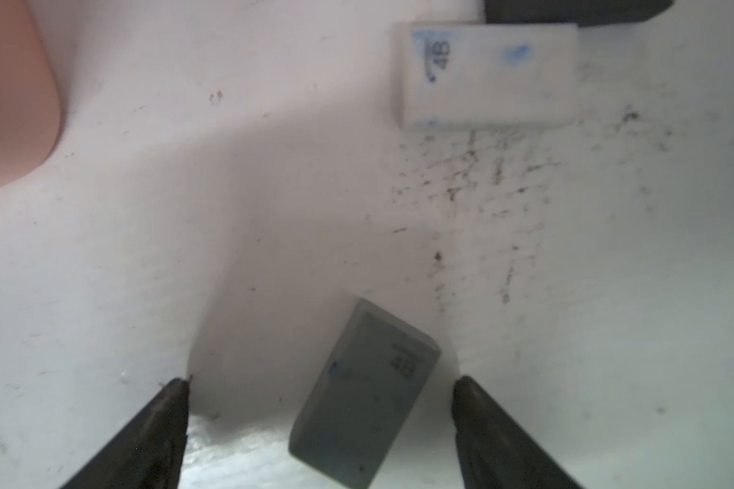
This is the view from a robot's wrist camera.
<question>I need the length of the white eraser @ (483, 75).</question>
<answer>That's around 4.5 cm.</answer>
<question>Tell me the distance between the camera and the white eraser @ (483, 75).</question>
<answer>The camera is 8.5 cm from the white eraser @ (483, 75).</answer>
